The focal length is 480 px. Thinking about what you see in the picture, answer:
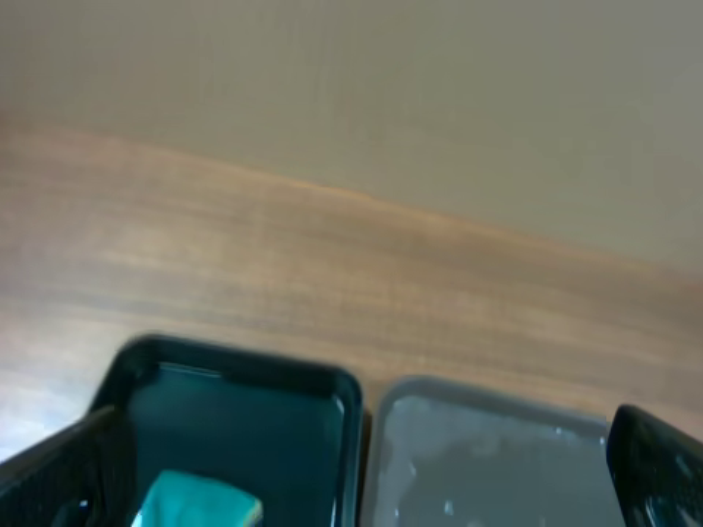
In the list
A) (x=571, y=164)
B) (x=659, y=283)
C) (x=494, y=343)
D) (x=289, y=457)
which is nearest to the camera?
(x=289, y=457)

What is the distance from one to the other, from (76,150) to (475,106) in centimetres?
46.6

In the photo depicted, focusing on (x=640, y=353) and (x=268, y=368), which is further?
(x=640, y=353)

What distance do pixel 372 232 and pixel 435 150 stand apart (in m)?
0.122

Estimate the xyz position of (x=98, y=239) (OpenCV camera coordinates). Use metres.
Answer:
(-0.251, -0.024, 0.483)

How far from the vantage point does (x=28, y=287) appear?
0.427m

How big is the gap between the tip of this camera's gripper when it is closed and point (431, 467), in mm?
313

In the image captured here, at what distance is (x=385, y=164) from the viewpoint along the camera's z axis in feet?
1.901

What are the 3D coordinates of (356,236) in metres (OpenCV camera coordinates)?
(0.007, -0.032, 0.561)

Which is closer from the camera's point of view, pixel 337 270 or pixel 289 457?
pixel 289 457

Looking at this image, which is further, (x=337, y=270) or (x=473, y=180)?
(x=473, y=180)

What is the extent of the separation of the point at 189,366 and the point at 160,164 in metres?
0.301

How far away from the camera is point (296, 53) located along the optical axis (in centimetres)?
49.7

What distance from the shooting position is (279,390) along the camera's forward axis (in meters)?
0.393

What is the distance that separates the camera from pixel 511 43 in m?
0.463

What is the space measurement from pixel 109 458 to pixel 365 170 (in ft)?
1.731

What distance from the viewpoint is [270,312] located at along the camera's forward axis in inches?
17.98

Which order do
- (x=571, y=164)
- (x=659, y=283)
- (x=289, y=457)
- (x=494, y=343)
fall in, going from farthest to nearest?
(x=659, y=283), (x=571, y=164), (x=494, y=343), (x=289, y=457)

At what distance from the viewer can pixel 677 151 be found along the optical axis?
51.8 centimetres

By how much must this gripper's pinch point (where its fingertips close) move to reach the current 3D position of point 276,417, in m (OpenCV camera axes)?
(-0.063, 0.089, 0.285)

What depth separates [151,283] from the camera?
456mm

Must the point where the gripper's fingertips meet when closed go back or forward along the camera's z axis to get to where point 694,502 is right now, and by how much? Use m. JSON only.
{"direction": "back", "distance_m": 0.029}

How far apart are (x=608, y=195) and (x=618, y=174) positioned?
30 mm

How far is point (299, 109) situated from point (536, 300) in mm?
350

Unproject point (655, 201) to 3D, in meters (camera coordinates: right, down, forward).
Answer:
(0.376, -0.077, 0.567)

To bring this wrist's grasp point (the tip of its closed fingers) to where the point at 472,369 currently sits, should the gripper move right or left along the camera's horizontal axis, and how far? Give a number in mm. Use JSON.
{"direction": "right", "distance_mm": 114}

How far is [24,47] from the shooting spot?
1.742 feet
